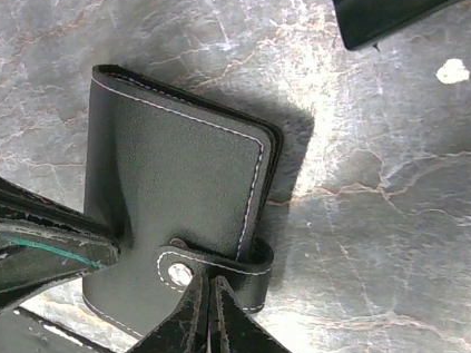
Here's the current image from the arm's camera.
What left-right shift would put the TCP in line with the black card holder near [183, 165], in cm?
0.8 centimeters left
What distance is the black card holder near [183, 165] from the camera at, in cm?
About 14.5 centimeters
